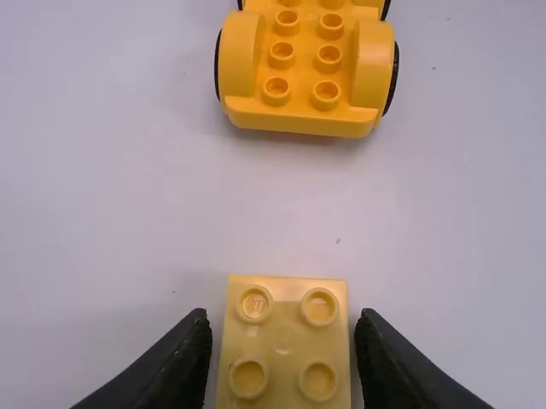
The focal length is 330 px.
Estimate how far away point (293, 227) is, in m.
0.114
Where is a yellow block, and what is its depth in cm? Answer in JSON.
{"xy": [305, 66], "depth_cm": 11.4}
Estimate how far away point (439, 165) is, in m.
0.123
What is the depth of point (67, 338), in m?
0.101
